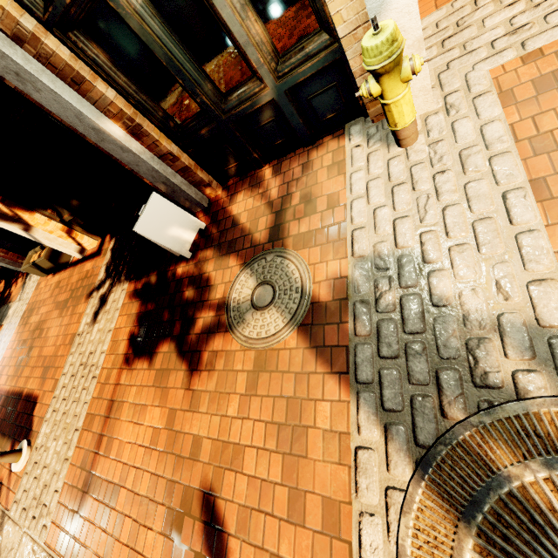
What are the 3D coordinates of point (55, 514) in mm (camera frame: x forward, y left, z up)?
(3389, 2716, -2864)

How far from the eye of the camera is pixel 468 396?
1633mm

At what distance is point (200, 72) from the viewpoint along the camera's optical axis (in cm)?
280

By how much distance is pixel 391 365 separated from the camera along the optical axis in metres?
1.92

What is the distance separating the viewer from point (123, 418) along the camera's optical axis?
132 inches

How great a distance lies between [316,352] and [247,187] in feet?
8.12

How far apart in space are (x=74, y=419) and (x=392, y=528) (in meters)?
4.24

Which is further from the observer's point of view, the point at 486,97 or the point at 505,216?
the point at 486,97

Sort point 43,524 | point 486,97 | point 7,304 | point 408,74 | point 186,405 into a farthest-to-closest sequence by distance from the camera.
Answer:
1. point 7,304
2. point 43,524
3. point 186,405
4. point 486,97
5. point 408,74

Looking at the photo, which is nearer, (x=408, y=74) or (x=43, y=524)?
(x=408, y=74)

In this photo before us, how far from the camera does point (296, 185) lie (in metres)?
3.24

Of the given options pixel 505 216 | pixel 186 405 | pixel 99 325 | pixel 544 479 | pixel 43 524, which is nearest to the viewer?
pixel 544 479

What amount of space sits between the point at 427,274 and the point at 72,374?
5223 mm

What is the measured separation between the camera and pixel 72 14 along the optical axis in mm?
2398

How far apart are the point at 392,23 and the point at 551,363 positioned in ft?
7.43

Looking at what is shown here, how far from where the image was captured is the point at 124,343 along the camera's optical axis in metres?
3.99

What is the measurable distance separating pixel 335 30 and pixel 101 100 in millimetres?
2404

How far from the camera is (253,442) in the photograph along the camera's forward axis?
7.54 feet

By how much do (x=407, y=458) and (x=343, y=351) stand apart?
762 millimetres

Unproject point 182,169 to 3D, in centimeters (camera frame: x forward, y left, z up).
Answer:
(371, 128, 146)

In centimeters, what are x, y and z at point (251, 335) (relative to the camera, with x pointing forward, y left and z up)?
(268, 26, -54)

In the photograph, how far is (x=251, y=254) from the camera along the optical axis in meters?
3.20

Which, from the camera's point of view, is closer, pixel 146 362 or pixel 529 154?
pixel 529 154
